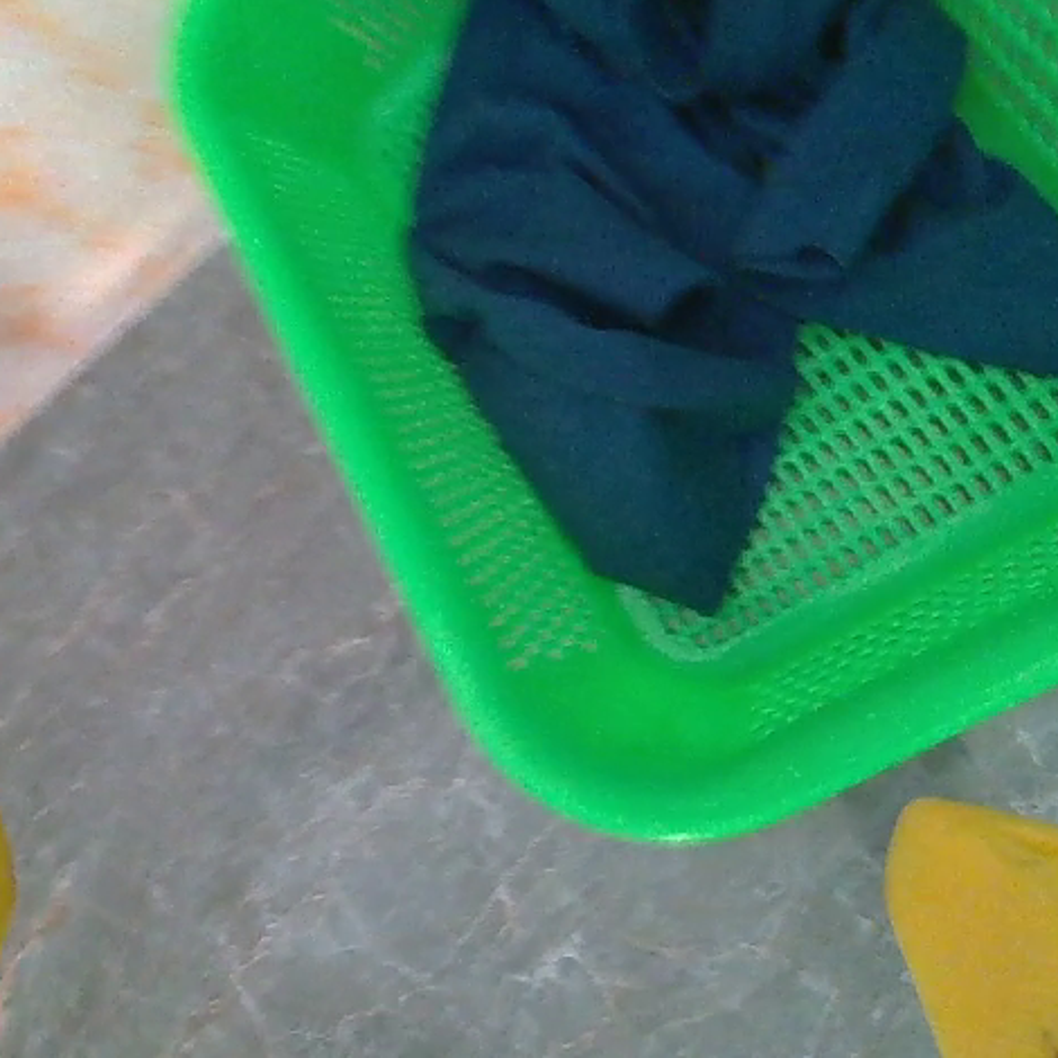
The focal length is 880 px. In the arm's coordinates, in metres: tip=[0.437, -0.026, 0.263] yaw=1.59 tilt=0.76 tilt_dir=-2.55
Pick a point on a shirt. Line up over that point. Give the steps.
Shirt: at (705, 223)
Where the gripper would land: (736, 723)
Error right in the picture ≈ -0.008 m
Error up in the picture ≈ 0.174 m
Picture right, in the arm's axes = (cos(yaw), sin(yaw)) = (cos(1.59), sin(1.59)) = (-0.019, 1.000)
Picture up, in the arm's axes = (-sin(yaw), cos(yaw)) = (-1.000, -0.019)
Move = error right × picture right + error up × picture up = -0.008 × (-0.019, 1.000) + 0.174 × (-1.000, -0.019) = (-0.174, -0.011) m
Target = tip + move = (0.437, -0.026) + (-0.174, -0.011) = (0.263, -0.037) m
Distance to move = √((-0.174)² + (-0.011)²) = 0.174 m
Lined up before moving (within 0.02 m)? 0.174 ≥ 0.02, so no
